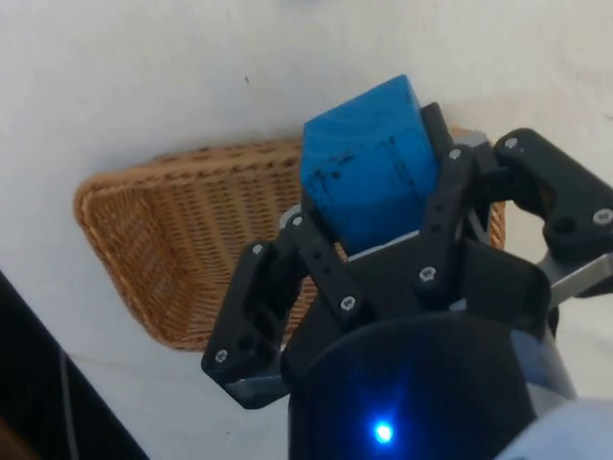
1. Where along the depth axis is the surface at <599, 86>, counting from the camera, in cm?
Around 40.3 cm
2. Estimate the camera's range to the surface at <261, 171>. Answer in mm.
Around 388 mm
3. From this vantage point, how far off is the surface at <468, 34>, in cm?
Around 38.6 cm
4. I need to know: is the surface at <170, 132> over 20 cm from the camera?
Yes
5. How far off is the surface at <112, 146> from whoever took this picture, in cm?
Around 45.9 cm
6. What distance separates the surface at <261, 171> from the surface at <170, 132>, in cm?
Around 10.2 cm
